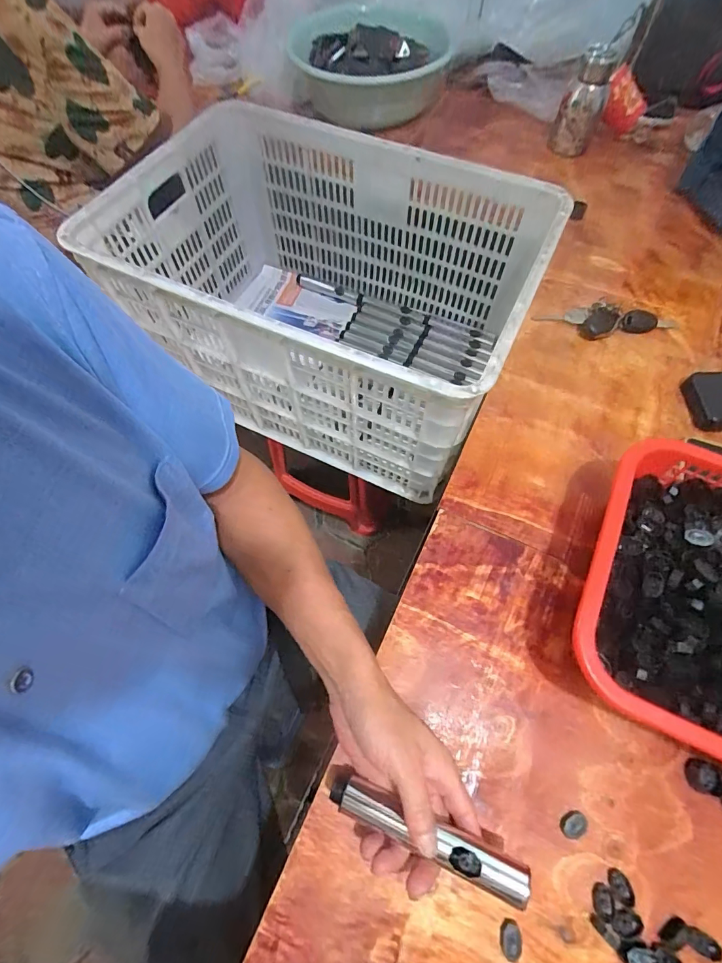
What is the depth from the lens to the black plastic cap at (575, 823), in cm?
34.8
